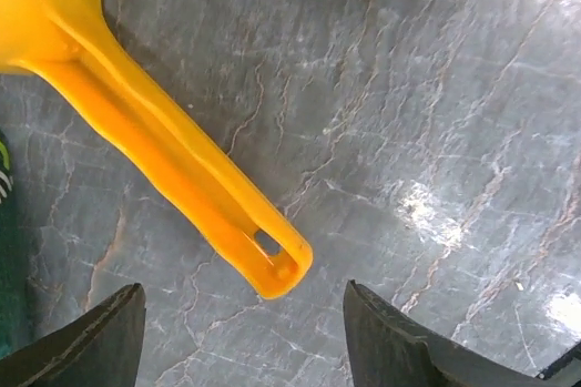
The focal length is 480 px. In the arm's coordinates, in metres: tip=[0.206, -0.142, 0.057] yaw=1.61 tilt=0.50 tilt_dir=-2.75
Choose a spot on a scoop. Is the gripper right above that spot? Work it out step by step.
Scoop: at (9, 19)
Going straight down, the gripper lands at: (256, 263)
Error right in the picture ≈ -0.073 m
Error up in the picture ≈ 0.079 m
Picture right, in the arm's axes = (cos(yaw), sin(yaw)) = (cos(1.61), sin(1.61)) = (-0.039, 0.999)
Picture up, in the arm's axes = (-sin(yaw), cos(yaw)) = (-0.999, -0.039)
Move = error right × picture right + error up × picture up = -0.073 × (-0.039, 0.999) + 0.079 × (-0.999, -0.039) = (-0.076, -0.076) m
Goal = tip + move = (0.206, -0.142) + (-0.076, -0.076) = (0.130, -0.218) m
Distance to move = √((-0.076)² + (-0.076)²) = 0.107 m
Lined up (within 0.02 m)? 0.107 ≥ 0.02, so no
